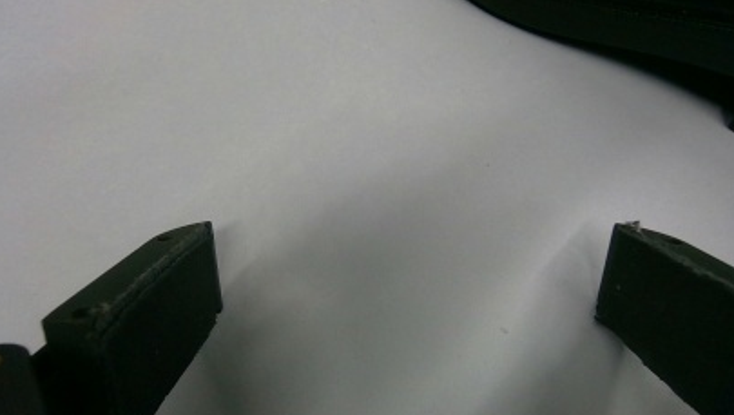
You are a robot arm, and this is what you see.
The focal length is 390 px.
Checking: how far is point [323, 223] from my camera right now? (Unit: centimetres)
The z-distance from the camera to point [323, 223] is 11 centimetres.
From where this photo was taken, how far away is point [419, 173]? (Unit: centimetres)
Point [419, 173] is at a depth of 12 centimetres.
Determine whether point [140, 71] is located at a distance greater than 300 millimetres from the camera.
no
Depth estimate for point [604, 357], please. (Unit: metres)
The distance from the camera to point [604, 357] is 0.10 metres.
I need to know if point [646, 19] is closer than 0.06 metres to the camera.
no
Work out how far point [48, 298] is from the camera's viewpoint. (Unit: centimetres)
In camera coordinates, point [48, 298] has a depth of 11 centimetres.
